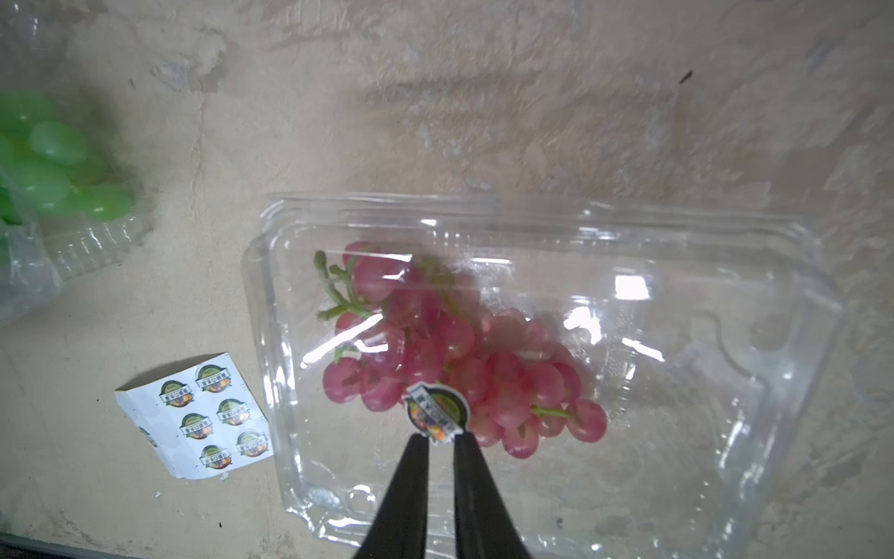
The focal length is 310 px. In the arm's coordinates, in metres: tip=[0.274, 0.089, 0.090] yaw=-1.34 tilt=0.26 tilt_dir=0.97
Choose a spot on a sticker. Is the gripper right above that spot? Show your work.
Sticker: pixel (436, 412)
Going straight down, the gripper lands at: (449, 432)
Gap right in the image ≈ -0.004 m
Gap up in the image ≈ 0.007 m
Image right, in the arm's axes = (cos(yaw), sin(yaw)) = (cos(-1.34), sin(-1.34)) = (0.229, -0.973)
Image up, in the arm's axes = (-sin(yaw), cos(yaw)) = (0.973, 0.229)
Move = gap right × image right + gap up × image up = -0.004 × (0.229, -0.973) + 0.007 × (0.973, 0.229) = (0.006, 0.005) m
New position = tip + move = (0.274, 0.089) + (0.006, 0.005) = (0.280, 0.094) m
Distance to move = √(0.006² + 0.005²) = 0.008 m
Lined up (within 0.02 m)? 0.008 < 0.02, so yes
